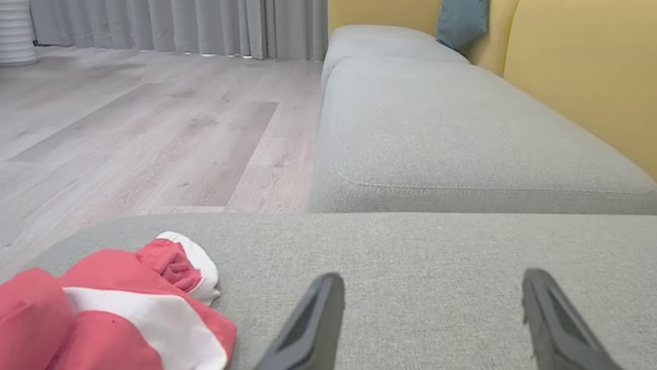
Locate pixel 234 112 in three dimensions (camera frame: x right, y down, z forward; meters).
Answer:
(-0.406, -0.317, 2.265)

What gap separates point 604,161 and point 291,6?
10.884ft

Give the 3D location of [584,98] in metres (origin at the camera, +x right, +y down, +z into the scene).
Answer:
(0.589, -0.208, 1.000)

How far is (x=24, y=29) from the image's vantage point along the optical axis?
3.11 meters

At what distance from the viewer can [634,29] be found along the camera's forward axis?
84.0 cm

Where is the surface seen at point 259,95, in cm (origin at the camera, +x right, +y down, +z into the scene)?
(-34.9, -46.8, 264.8)

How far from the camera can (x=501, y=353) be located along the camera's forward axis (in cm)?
26.0

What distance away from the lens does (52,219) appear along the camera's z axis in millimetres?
1299

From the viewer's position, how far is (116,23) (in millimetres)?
3771

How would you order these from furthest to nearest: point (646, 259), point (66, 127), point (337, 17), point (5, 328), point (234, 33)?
point (234, 33) → point (337, 17) → point (66, 127) → point (646, 259) → point (5, 328)

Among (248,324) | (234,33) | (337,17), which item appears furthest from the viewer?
(234,33)

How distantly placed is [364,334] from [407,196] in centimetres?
36.8

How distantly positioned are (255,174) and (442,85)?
0.70 meters

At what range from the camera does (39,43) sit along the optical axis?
3840mm

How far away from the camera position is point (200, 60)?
3519 mm

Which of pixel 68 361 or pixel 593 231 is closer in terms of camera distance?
pixel 68 361

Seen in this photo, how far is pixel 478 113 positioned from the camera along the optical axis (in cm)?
87.8

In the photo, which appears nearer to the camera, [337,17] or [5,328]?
[5,328]

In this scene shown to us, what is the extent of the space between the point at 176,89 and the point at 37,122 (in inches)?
29.51

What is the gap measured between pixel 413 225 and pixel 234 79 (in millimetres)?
2694

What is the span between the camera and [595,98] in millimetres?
955

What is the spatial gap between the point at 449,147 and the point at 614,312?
1.473 feet

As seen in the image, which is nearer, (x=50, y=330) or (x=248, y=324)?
(x=50, y=330)
